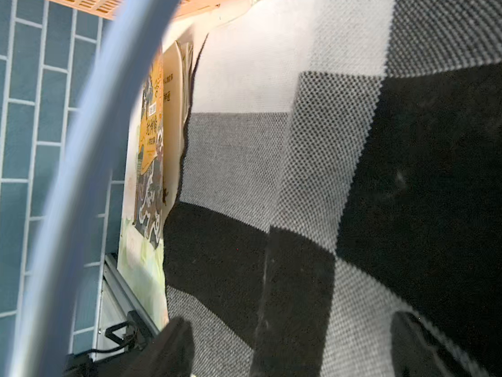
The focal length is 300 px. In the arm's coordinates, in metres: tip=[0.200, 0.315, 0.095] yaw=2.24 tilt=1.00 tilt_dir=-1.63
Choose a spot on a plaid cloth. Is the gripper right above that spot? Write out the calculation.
Plaid cloth: at (449, 157)
Going straight down, the gripper lands at: (373, 296)
Error right in the image ≈ 0.033 m
Error up in the image ≈ 0.050 m
Image right, in the arm's axes = (cos(yaw), sin(yaw)) = (cos(2.24), sin(2.24)) = (-0.620, 0.784)
Image up, in the arm's axes = (-sin(yaw), cos(yaw)) = (-0.784, -0.620)
Move = error right × image right + error up × image up = 0.033 × (-0.620, 0.784) + 0.050 × (-0.784, -0.620) = (-0.060, -0.005) m
Target = tip + move = (0.200, 0.315) + (-0.060, -0.005) = (0.140, 0.310) m
Length of the move = √((-0.060)² + (-0.005)²) = 0.060 m
Lined up (within 0.02 m)? 0.060 ≥ 0.02, so no
